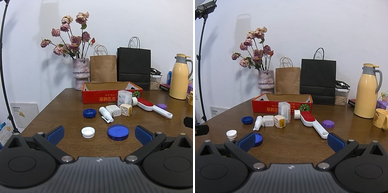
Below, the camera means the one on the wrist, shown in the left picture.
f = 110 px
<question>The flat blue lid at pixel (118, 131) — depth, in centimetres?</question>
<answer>About 31.9 centimetres.</answer>
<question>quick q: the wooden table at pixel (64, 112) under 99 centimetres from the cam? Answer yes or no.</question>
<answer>Yes.</answer>
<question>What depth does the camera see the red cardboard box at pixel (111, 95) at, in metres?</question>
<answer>About 0.565 metres.</answer>
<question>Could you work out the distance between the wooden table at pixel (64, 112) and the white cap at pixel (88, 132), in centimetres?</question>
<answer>About 20.3 centimetres.</answer>
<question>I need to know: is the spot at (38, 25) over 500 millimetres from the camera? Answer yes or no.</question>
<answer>Yes.</answer>
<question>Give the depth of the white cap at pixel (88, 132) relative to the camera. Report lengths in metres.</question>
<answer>About 0.318 metres.</answer>
